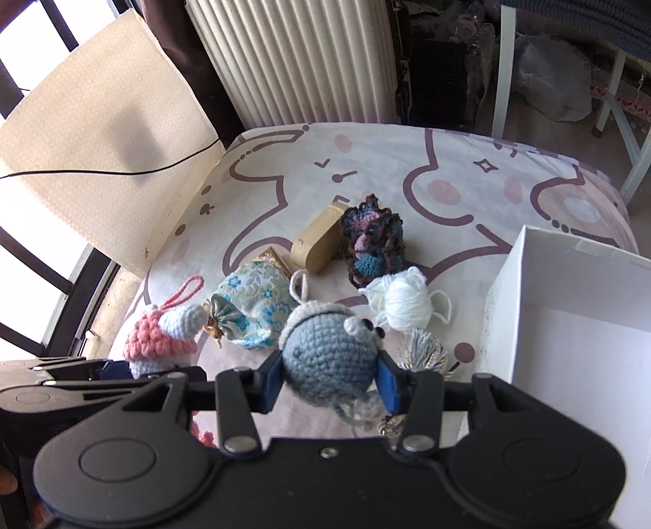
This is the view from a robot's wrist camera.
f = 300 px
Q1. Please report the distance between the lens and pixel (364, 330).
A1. 4.8 inches

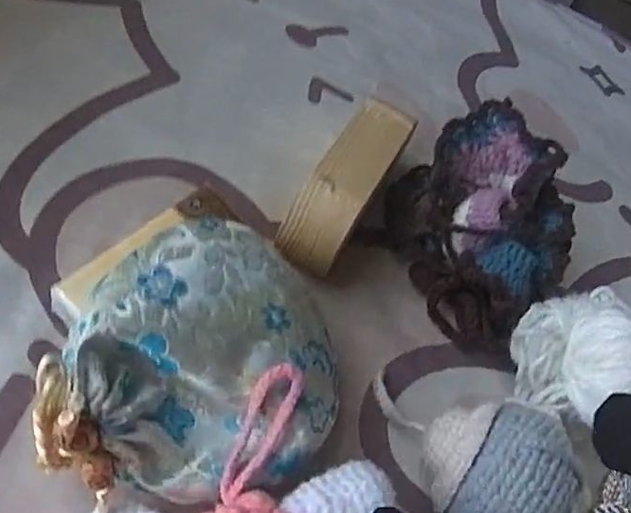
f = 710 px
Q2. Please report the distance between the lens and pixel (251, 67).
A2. 12.7 inches

